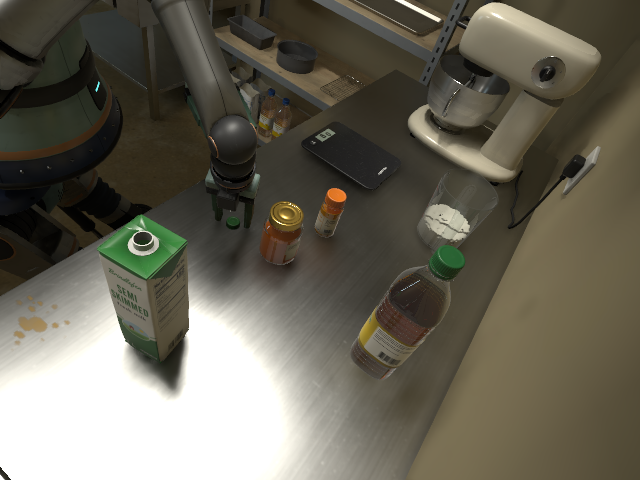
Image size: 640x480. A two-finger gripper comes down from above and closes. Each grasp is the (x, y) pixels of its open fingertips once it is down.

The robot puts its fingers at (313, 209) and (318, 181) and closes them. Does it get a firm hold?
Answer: No

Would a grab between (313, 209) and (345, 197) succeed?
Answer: Yes

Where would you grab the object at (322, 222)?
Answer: [[317, 202], [347, 212]]

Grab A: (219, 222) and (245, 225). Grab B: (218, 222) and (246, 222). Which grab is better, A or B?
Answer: B

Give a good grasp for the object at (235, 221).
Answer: [[217, 226], [247, 221]]

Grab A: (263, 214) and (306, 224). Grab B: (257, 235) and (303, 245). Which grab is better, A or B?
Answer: A

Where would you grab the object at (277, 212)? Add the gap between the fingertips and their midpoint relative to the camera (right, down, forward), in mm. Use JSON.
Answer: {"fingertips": [[258, 220], [308, 232]], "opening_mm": 90, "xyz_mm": [-64, -24, 706]}

